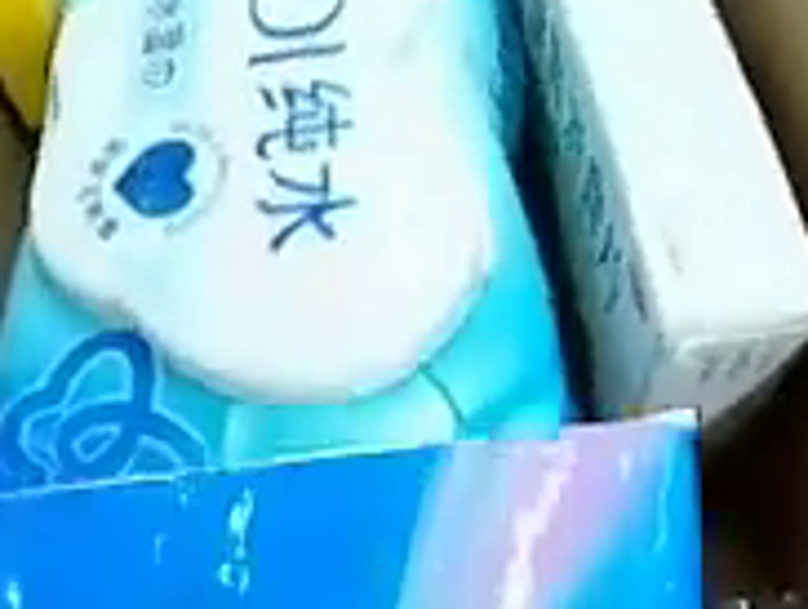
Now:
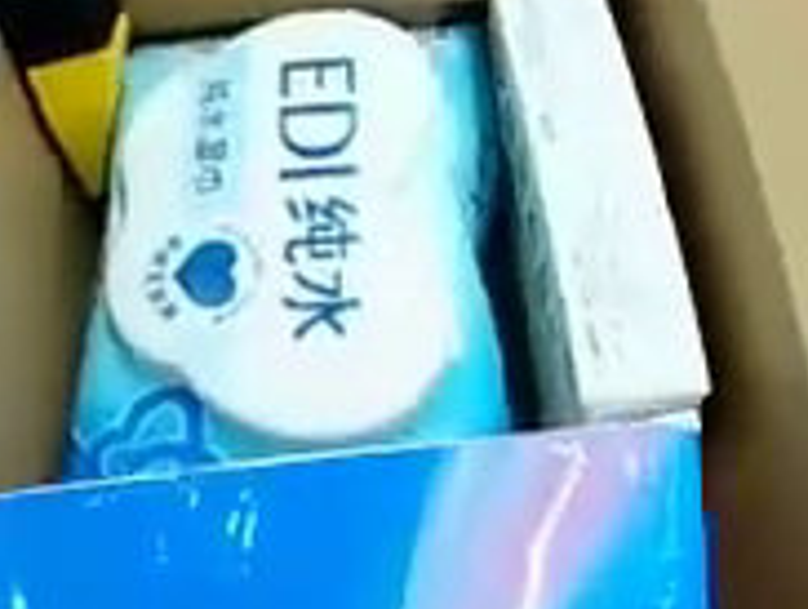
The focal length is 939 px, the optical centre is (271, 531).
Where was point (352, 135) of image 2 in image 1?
[340, 12]
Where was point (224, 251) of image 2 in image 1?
[178, 151]
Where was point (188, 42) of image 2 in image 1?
out of view
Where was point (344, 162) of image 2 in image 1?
[330, 41]
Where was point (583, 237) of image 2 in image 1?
[642, 127]
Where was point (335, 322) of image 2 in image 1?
[323, 224]
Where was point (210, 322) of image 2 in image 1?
[161, 235]
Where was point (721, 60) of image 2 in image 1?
out of view
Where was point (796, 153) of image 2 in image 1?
out of view
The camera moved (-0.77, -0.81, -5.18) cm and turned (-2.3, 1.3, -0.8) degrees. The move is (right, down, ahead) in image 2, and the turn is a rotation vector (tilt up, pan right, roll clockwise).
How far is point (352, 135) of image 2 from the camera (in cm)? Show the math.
Match in image 1: (340, 12)
Lens distortion: too large to triangulate
Estimated depth: about 19.5 cm
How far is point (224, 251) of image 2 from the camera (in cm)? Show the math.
Match in image 1: (178, 151)
Lens distortion: too large to triangulate
Estimated depth: about 19.3 cm
